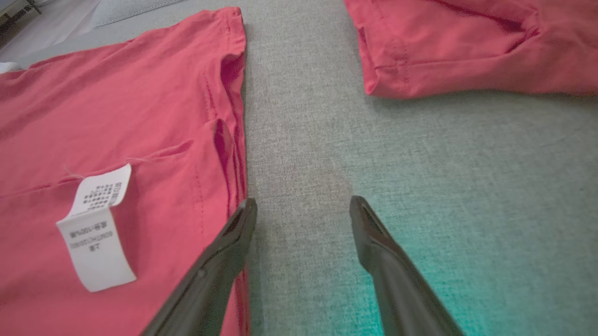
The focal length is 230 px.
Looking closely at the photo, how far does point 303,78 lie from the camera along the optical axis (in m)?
0.146

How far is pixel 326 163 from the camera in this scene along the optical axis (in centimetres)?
11.5

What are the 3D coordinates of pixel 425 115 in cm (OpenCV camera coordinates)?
(6.7, -3.8, 12.2)

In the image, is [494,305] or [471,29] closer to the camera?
[494,305]

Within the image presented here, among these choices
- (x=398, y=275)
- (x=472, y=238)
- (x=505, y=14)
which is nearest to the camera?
(x=398, y=275)

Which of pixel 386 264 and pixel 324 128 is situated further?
pixel 324 128

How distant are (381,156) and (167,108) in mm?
130

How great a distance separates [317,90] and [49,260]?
163 millimetres

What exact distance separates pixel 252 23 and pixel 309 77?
0.309 feet

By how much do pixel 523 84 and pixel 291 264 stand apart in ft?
0.492

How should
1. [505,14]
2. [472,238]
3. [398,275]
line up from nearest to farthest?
[398,275]
[472,238]
[505,14]

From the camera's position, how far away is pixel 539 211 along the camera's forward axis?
95mm

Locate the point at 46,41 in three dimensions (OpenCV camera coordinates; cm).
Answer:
(-175.0, -100.6, 147.6)

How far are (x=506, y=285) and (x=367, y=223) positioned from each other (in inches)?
2.31

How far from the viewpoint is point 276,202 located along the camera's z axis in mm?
110

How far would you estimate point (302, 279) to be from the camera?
0.311 feet

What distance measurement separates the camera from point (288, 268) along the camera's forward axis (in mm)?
97

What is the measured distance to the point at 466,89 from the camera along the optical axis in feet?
0.413

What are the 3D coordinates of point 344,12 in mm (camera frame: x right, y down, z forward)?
(36, -140, 182)

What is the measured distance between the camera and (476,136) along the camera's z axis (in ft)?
0.371

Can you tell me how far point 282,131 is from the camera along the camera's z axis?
127 millimetres

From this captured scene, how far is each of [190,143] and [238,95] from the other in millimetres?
40

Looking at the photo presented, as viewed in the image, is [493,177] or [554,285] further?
[493,177]
